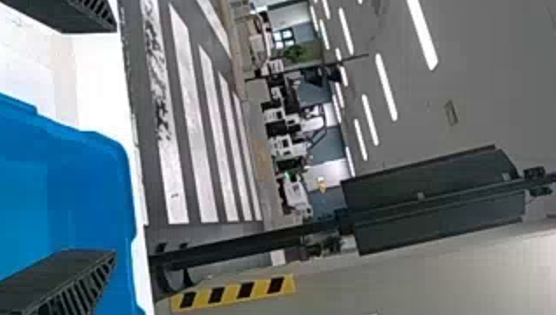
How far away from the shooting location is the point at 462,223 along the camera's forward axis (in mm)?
1685

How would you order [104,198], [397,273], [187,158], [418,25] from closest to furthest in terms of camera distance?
[104,198], [397,273], [187,158], [418,25]

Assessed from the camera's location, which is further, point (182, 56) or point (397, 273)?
point (182, 56)

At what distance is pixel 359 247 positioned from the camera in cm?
172.2

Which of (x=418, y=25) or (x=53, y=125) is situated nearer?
(x=53, y=125)

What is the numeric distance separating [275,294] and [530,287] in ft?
4.63

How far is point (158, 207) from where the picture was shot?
8.285 feet

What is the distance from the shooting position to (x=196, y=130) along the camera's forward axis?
378.4 centimetres

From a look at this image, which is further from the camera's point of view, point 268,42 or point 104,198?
point 268,42

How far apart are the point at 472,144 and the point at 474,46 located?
1042 millimetres

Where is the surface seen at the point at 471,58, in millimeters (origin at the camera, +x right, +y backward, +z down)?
(1808, -3614, -931)

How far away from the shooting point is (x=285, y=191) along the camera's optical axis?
302.37 inches

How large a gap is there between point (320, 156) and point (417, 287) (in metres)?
6.12

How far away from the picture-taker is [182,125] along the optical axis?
11.011 ft

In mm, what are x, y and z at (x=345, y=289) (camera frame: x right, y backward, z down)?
(392, -2300, 776)

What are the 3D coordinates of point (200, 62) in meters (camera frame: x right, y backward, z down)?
(-0.938, -4.470, -1.147)

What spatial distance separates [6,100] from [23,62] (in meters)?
0.17

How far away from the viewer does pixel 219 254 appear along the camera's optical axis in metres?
1.71

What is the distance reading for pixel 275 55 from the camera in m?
7.16

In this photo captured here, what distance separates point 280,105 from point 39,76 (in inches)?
275.16

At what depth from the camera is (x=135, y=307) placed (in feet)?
1.45

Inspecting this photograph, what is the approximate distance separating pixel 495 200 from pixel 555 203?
5.438ft

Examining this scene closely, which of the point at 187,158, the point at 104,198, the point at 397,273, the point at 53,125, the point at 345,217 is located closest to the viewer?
the point at 53,125
